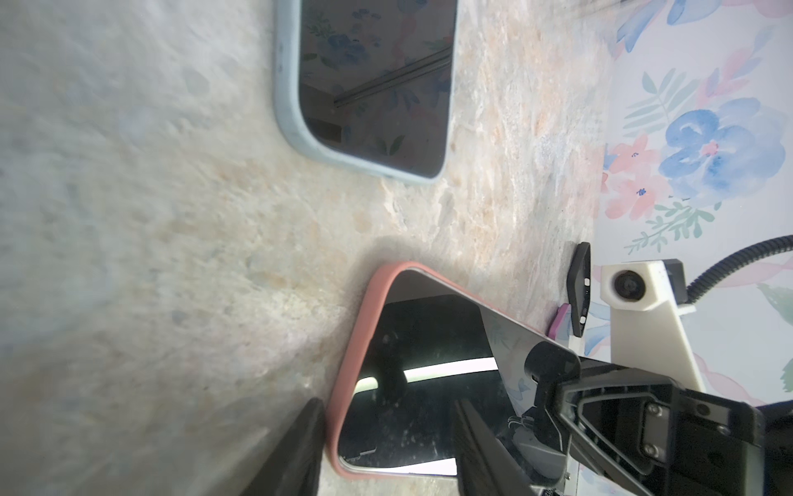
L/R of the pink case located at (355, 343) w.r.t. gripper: left
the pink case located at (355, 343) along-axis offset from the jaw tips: 15 mm
